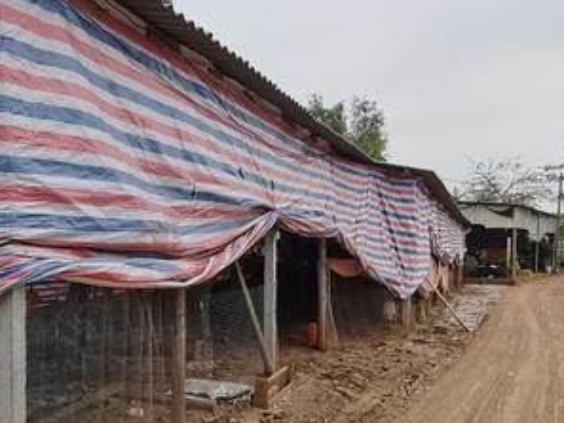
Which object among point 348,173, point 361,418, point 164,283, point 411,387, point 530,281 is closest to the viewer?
point 164,283

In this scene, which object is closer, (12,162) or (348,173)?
(12,162)

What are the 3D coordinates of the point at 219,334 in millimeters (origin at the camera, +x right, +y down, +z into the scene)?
(-862, 1670, 7477)

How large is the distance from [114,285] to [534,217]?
3185 cm

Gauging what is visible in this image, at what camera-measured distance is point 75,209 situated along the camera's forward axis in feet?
11.7

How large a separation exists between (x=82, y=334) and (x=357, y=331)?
8.08 m

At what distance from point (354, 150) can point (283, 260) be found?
104 inches

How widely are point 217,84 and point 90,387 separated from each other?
12.1 ft

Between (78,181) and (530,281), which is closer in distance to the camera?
(78,181)

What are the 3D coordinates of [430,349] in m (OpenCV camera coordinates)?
(2.72, 2.64, 10.89)

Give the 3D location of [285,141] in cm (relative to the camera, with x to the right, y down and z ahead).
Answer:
(1, -101, 865)

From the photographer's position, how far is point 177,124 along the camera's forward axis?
208 inches

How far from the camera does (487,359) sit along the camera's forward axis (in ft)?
33.7

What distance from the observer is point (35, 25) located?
3.65m

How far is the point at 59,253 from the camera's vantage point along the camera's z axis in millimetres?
3396

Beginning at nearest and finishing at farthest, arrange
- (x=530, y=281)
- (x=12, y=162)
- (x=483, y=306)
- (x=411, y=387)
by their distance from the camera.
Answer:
1. (x=12, y=162)
2. (x=411, y=387)
3. (x=483, y=306)
4. (x=530, y=281)

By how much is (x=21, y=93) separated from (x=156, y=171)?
1461mm

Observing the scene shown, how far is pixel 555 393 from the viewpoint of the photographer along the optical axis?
7.92m

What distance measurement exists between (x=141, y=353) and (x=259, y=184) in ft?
9.06

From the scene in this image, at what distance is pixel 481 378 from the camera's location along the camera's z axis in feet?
28.7

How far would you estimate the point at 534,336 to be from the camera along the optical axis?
12.9m

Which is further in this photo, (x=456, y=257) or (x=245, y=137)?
(x=456, y=257)

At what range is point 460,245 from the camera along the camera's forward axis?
2312 centimetres
